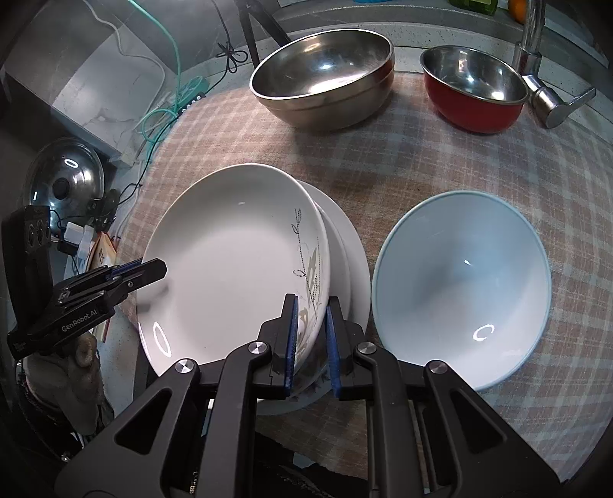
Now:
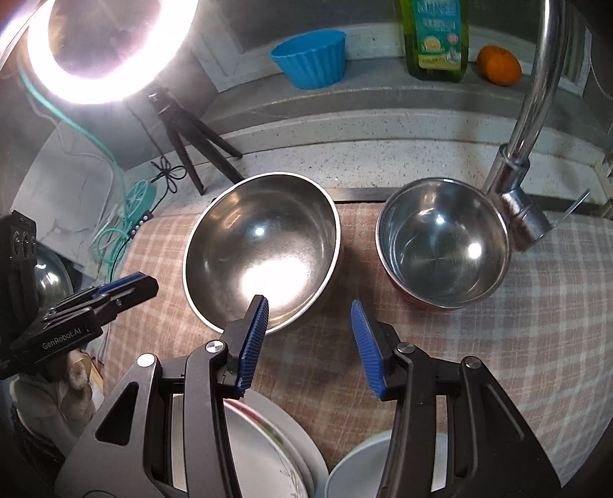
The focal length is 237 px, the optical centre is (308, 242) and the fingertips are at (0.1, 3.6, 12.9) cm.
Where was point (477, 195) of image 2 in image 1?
[499, 63]
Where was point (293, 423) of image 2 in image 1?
[341, 215]
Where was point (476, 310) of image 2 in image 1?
[510, 150]
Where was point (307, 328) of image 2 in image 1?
[357, 139]
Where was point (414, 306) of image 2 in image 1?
[455, 132]
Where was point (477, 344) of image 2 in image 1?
[516, 177]
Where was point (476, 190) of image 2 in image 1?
[500, 59]
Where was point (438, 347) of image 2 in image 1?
[481, 168]
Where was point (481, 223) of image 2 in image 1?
[502, 83]
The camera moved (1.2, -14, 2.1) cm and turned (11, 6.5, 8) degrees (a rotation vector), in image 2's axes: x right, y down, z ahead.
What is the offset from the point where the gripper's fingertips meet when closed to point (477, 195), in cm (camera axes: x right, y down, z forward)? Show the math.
Match in image 1: (499, 63)
Lens distortion: too large to triangulate
Depth by eye ≈ 15.6 cm
Right of the camera ≈ 14.0 cm
Down from the camera ≈ -3.9 cm
Offset = (right, down, depth) - fingertips = (14.0, -3.9, 15.6) - (0.1, 3.6, 12.9) = (13.9, -7.5, 2.7) cm
Would closing now pinch that exact spot? no
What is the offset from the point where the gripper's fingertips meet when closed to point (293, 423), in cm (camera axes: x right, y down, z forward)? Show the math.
Match in image 1: (341, 215)
Lens distortion: too large to triangulate
Depth by eye ≈ 15.1 cm
Right of the camera ≈ -1.2 cm
Down from the camera ≈ 14.7 cm
Offset = (right, down, depth) - fingertips = (-1.2, 14.7, 15.1) - (0.1, 3.6, 12.9) = (-1.3, 11.1, 2.2) cm
Would closing now pinch that exact spot? no
